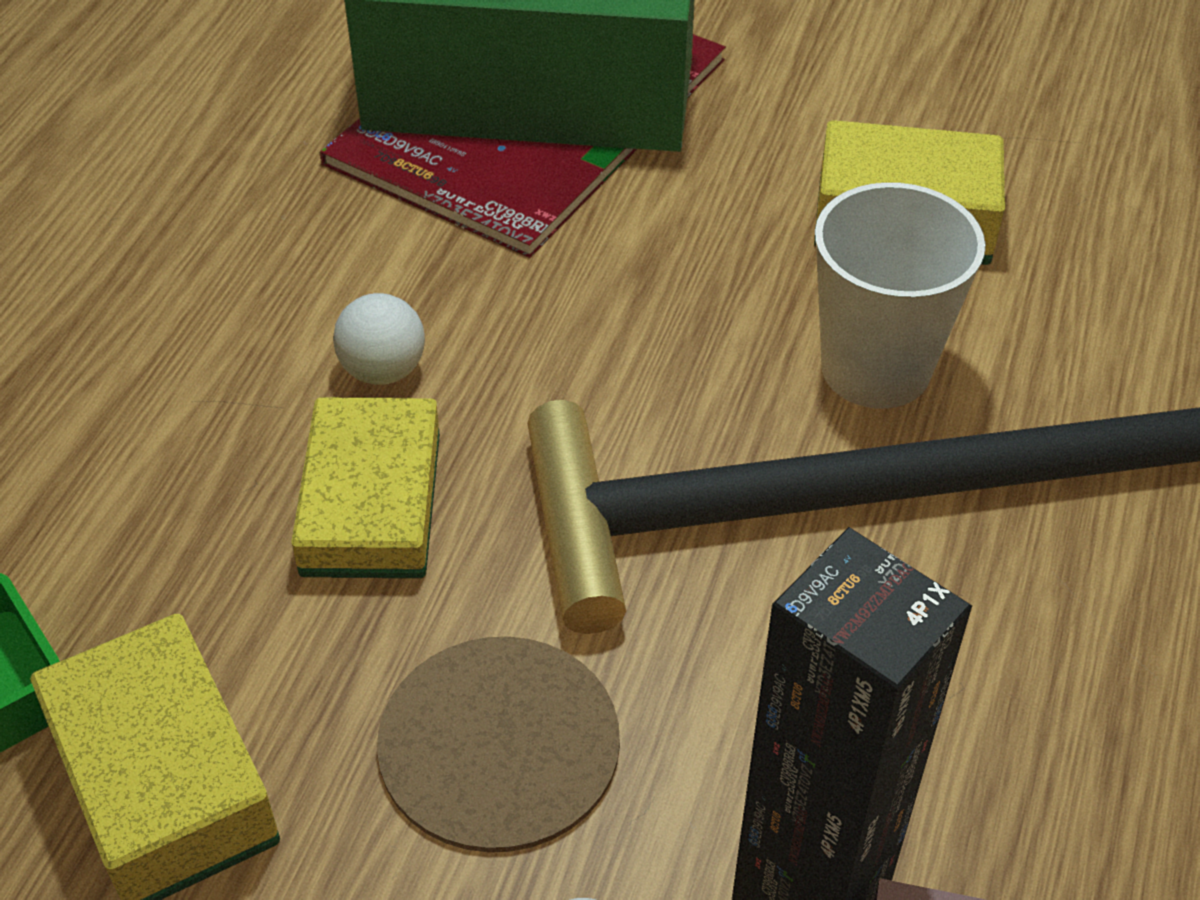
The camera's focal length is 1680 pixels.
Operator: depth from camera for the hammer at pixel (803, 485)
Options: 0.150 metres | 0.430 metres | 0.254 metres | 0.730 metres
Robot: 0.730 metres
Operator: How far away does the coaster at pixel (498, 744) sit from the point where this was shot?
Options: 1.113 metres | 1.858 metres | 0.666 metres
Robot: 0.666 metres
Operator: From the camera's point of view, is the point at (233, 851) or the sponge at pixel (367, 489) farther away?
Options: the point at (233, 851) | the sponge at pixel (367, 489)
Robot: the sponge at pixel (367, 489)
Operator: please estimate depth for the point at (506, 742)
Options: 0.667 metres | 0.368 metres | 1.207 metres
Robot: 0.667 metres
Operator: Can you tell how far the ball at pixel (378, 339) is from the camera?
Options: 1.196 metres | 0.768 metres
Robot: 0.768 metres
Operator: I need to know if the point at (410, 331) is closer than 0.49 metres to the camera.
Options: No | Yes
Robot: No
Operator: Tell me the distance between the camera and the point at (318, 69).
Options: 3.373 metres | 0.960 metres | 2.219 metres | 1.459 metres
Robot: 0.960 metres
